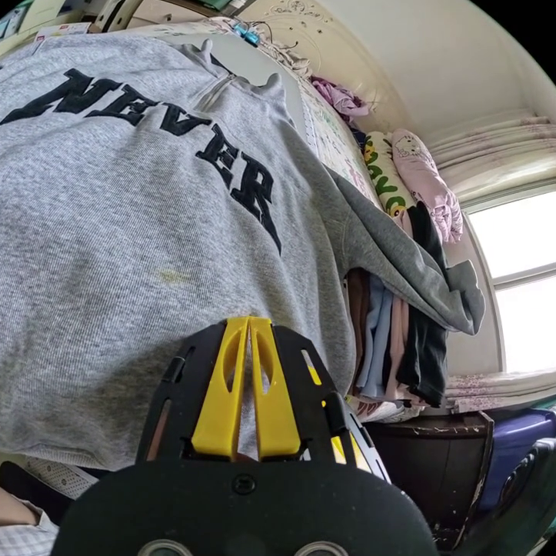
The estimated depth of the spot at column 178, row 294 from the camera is 13 centimetres.
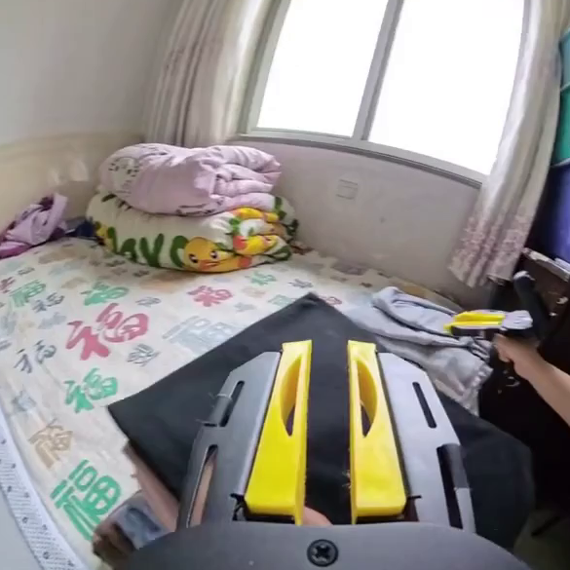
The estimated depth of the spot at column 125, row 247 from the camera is 104 centimetres.
